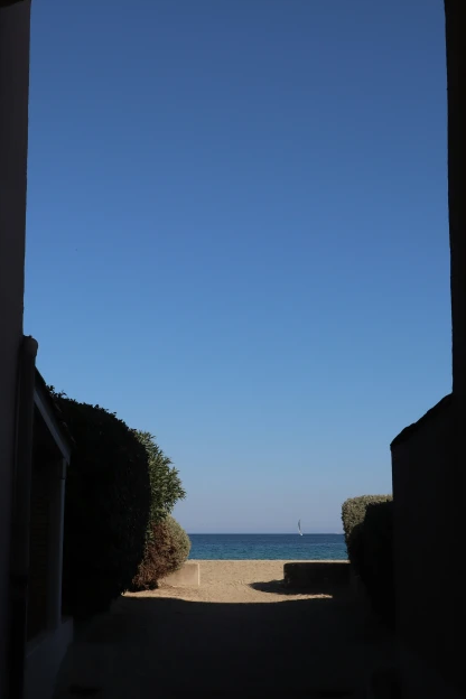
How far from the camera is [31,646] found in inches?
280

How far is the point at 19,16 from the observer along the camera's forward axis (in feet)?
20.5

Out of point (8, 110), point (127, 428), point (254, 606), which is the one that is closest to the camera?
point (8, 110)

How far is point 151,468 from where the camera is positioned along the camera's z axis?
16.0 metres

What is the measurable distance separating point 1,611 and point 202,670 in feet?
14.6

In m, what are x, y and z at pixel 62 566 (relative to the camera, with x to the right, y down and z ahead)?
(-1.87, 2.38, 9.34)

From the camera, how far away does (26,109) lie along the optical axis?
21.8 ft

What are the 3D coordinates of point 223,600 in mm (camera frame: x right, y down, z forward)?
(-162, 4291, 14530)

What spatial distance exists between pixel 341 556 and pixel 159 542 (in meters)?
56.9

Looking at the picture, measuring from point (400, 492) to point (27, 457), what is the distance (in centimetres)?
385

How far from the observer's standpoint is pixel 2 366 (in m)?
5.62

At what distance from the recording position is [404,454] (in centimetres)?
783

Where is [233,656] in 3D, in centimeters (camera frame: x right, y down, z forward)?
(1, 361, 999)

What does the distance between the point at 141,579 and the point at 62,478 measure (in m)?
6.68

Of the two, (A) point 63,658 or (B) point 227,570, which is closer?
(A) point 63,658

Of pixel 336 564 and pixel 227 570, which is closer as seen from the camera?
pixel 336 564

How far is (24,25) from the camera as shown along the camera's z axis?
6476 millimetres

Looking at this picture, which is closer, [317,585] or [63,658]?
[63,658]

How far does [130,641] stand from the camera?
1046 cm

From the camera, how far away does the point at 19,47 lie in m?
6.26

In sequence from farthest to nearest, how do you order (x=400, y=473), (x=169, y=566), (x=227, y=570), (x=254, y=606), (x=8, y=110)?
(x=227, y=570)
(x=169, y=566)
(x=254, y=606)
(x=400, y=473)
(x=8, y=110)

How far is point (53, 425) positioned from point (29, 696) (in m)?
2.50

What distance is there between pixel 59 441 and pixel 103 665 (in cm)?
254
